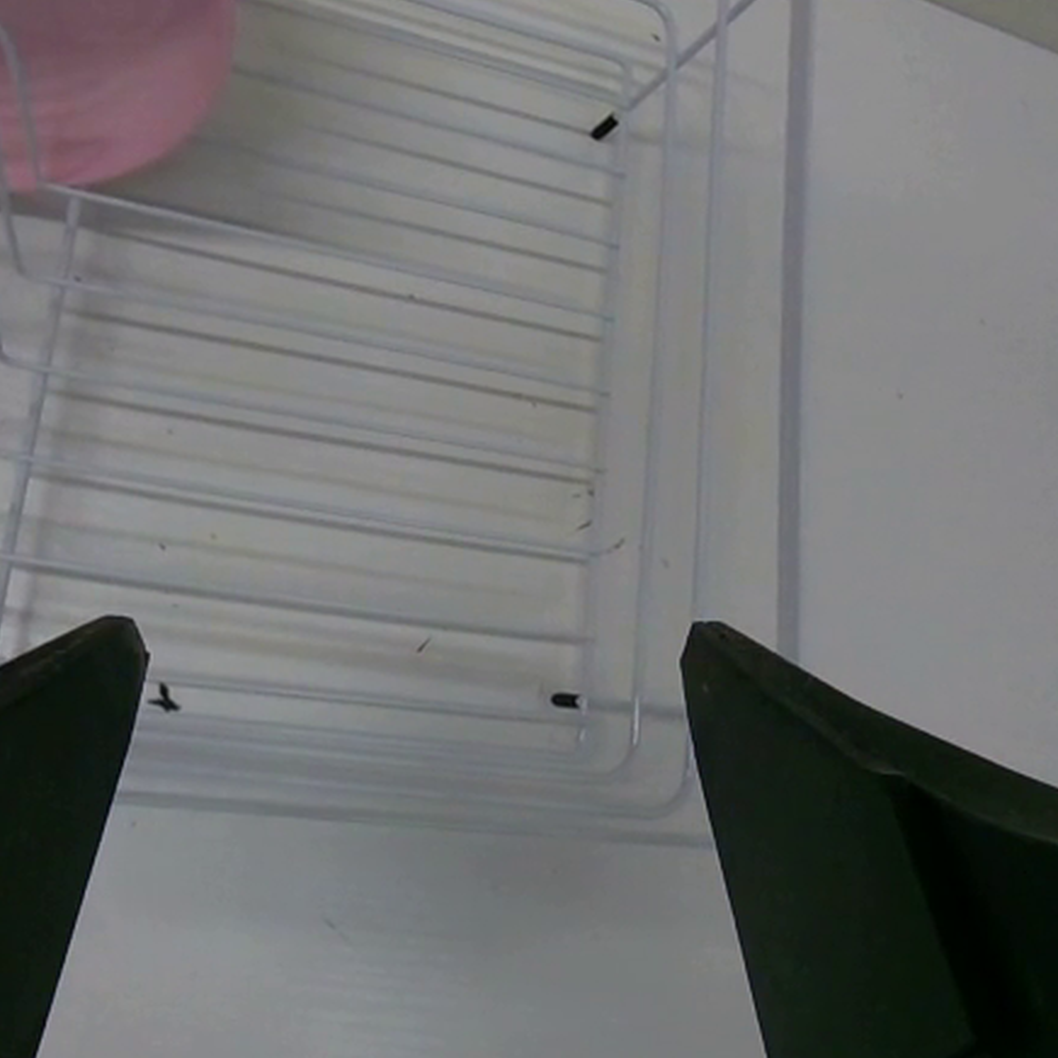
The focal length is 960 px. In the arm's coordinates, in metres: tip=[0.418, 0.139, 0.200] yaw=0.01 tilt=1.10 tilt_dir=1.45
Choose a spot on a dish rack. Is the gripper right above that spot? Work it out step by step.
Dish rack: pixel (336, 394)
Where the gripper would land: (299, 686)
Error right in the picture ≈ 0.010 m
Error up in the picture ≈ 0.105 m
Picture right, in the arm's axes = (cos(yaw), sin(yaw)) = (cos(0.01), sin(0.01)) = (1.000, 0.010)
Picture up, in the arm's axes = (-sin(yaw), cos(yaw)) = (-0.010, 1.000)
Move = error right × picture right + error up × picture up = 0.010 × (1.000, 0.010) + 0.105 × (-0.010, 1.000) = (0.009, 0.105) m
New position = tip + move = (0.418, 0.139) + (0.009, 0.105) = (0.427, 0.244) m
Distance to move = √(0.009² + 0.105²) = 0.105 m
Lined up (within 0.02 m)? 0.105 ≥ 0.02, so no
